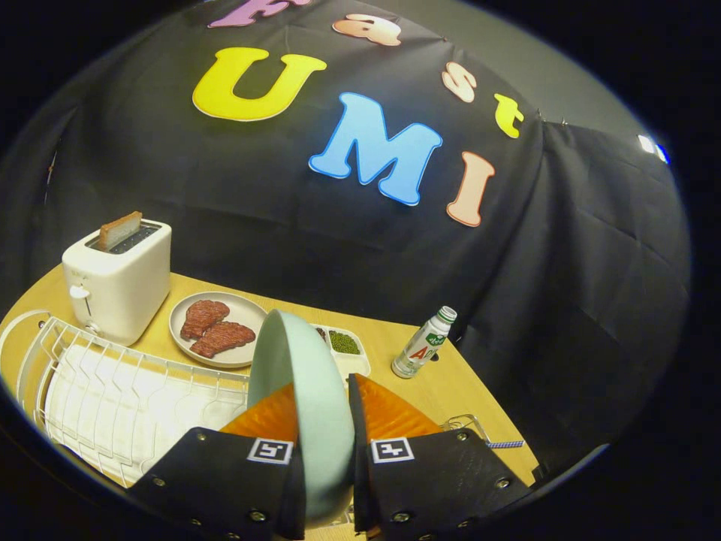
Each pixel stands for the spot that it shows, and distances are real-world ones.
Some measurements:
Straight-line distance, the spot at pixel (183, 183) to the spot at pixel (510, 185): one thousand one hundred forty-two millimetres.
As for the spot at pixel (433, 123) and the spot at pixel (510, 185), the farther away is the spot at pixel (510, 185).
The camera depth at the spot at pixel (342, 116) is five hundred thirty-four millimetres.
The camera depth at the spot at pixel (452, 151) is six hundred ninety-two millimetres.
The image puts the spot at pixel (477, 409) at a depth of four hundred twenty-five millimetres.
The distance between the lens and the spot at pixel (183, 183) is four hundred fifty-seven millimetres.
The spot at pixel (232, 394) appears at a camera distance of two hundred sixty-five millimetres.
